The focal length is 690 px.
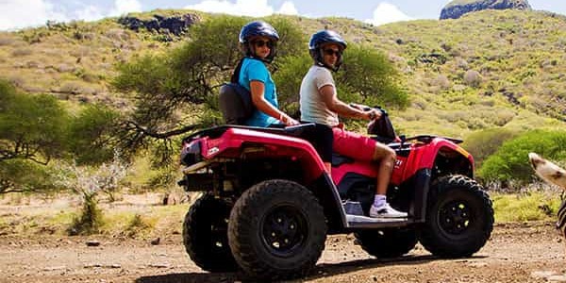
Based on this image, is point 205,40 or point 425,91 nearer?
point 205,40

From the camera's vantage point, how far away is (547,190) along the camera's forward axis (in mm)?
15438

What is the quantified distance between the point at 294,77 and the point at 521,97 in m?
52.9

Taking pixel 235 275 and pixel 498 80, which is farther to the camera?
pixel 498 80

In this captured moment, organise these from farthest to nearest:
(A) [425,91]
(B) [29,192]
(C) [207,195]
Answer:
(A) [425,91] → (B) [29,192] → (C) [207,195]

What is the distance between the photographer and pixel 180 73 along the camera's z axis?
25.4 metres

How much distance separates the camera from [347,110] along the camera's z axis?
6789 mm

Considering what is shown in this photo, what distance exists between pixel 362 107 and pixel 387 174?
2.80ft

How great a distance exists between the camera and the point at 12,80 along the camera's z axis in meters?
58.1

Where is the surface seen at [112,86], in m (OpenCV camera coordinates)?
(-6.39, -2.07, 25.98)

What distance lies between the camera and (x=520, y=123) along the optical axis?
56938 mm

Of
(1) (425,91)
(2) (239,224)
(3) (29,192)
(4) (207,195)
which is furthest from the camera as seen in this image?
(1) (425,91)

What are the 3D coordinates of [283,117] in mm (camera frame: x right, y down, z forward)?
(4, -224, 6457)

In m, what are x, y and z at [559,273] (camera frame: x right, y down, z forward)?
(2.19, 1.04, 5.47)

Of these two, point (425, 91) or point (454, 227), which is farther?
point (425, 91)

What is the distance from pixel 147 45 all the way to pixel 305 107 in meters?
74.0

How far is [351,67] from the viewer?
2486 cm

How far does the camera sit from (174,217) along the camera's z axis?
47.5 ft

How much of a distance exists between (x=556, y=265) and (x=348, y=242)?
514 cm

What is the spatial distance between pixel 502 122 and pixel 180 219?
51.6m

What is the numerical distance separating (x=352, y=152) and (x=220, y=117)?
1598 centimetres

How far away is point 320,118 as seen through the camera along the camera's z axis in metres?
6.84

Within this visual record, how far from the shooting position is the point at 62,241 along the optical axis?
12.3 meters
